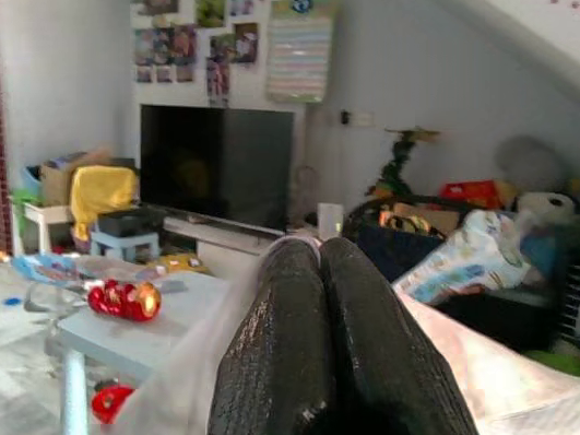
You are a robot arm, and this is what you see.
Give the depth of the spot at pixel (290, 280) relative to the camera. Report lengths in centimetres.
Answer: Roughly 7.3 cm
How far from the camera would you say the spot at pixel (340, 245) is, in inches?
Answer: Roughly 3.6 in
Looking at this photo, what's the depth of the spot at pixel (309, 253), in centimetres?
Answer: Roughly 8.8 cm
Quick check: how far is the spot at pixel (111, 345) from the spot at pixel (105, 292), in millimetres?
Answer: Roughly 171 mm
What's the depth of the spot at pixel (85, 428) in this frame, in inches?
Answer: Roughly 45.4 in
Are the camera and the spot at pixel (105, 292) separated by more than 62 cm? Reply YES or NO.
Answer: YES
